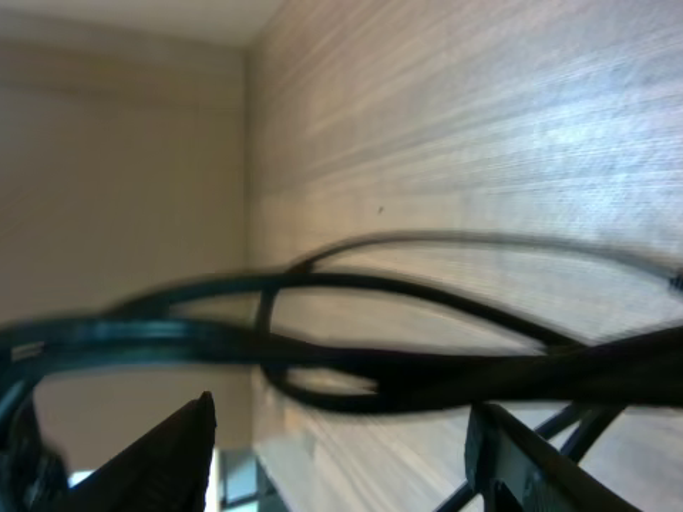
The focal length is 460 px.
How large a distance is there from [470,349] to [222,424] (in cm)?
70.2

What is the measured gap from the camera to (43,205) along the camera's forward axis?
74.1 cm

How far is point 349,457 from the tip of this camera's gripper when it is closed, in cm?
49.0

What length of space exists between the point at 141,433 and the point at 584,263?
0.833 m

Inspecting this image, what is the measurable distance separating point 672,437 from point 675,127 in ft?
0.483

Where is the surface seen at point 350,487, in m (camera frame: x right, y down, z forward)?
(0.011, 0.272, 0.542)

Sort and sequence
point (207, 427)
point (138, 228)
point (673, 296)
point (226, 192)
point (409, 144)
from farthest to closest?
point (226, 192) > point (138, 228) > point (409, 144) > point (673, 296) > point (207, 427)

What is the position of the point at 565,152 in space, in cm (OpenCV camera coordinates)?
(12.9, -5.9, 26.2)

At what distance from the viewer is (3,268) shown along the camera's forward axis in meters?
0.727

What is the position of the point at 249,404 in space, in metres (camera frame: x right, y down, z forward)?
(-0.184, 0.299, 0.929)

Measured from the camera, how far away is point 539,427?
28.4 cm

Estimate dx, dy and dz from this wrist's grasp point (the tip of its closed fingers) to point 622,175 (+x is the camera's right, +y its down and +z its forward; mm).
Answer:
(143, -76, 138)

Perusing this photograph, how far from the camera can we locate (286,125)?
0.676 meters

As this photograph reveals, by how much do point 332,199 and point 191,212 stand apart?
392 millimetres

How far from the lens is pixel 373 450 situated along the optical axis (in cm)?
48.6

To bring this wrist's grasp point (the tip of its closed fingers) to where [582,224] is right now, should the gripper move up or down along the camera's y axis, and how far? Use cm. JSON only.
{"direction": "up", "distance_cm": 5.3}

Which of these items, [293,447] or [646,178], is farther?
[293,447]

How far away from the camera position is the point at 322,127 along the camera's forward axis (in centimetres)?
56.2

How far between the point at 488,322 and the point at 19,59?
2.612 feet

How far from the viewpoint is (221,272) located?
34.39 inches

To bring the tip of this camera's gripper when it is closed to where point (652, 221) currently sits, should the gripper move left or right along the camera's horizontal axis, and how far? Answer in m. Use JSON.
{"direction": "right", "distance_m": 0.151}

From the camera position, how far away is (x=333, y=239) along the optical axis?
548mm

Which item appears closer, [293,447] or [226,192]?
[293,447]

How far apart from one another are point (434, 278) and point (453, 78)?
155 mm

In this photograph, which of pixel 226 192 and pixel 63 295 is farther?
pixel 226 192

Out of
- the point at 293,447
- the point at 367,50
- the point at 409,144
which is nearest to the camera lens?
the point at 409,144

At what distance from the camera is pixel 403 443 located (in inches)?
17.07
